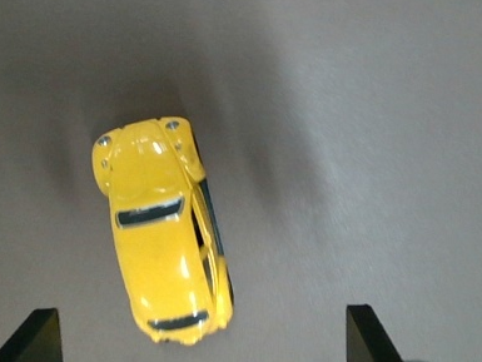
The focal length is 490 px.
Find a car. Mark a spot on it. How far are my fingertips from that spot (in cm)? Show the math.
Where the fingertips would meet: pixel (205, 312), depth ≈ 16.4 cm
Car: pixel (149, 170), depth ≈ 18.5 cm
Forward = object depth - fingertip depth = 18.5 - 16.4 = 2.1 cm
Right of the fingertips ≈ -2.3 cm
Down from the fingertips ≈ -4.6 cm
Distance = √(forward² + right² + down²) = √(2.1² + (-2.3)² + (-4.6)²) = 5.6 cm
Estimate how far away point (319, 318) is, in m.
0.23
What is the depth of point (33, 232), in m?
0.23
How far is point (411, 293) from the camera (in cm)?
22.7
